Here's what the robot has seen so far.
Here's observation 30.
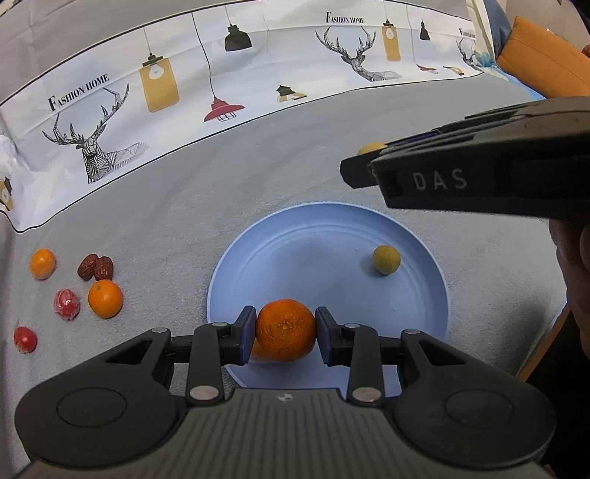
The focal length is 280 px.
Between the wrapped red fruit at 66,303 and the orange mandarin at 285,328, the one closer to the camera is the orange mandarin.
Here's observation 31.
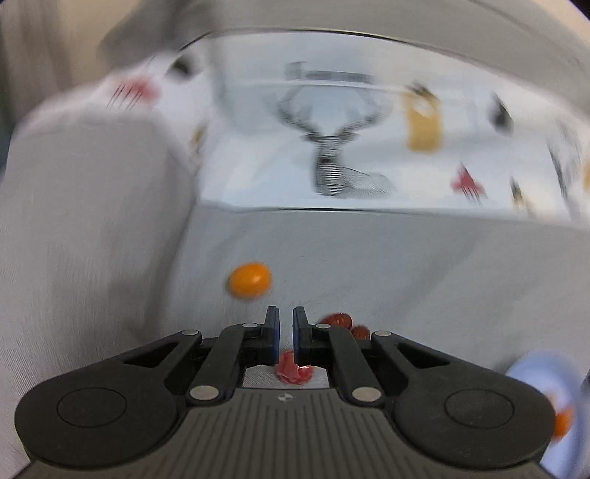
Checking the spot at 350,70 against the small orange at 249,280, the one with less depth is the small orange at 249,280.
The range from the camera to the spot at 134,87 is 26 centimeters.
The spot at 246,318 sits 27 centimeters from the camera.
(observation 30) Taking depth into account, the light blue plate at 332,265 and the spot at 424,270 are 9 centimeters apart.
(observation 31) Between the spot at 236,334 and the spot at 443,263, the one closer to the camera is the spot at 236,334.
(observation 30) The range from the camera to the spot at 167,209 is 32 centimeters.
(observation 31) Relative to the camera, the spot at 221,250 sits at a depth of 32 centimeters.
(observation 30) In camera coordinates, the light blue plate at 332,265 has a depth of 25 centimeters.
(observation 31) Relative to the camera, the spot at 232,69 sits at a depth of 36 centimeters.
